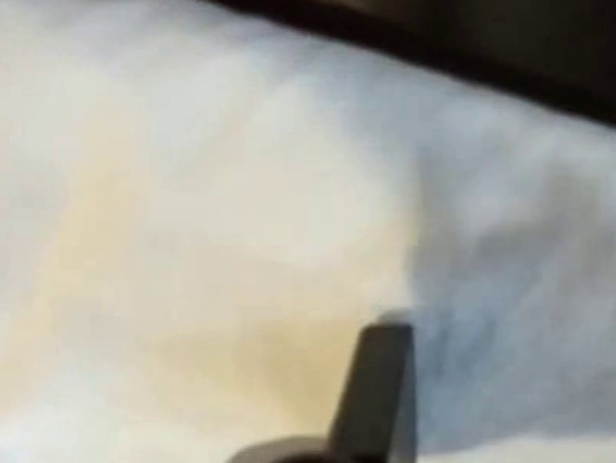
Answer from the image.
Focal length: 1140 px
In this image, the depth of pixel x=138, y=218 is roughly 6.8 inches.
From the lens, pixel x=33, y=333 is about 7.2 inches away.
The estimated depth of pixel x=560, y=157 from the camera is 5.9 inches.
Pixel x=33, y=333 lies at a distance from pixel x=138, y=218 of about 1.0 inches.
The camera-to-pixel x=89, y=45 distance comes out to 6.7 inches.
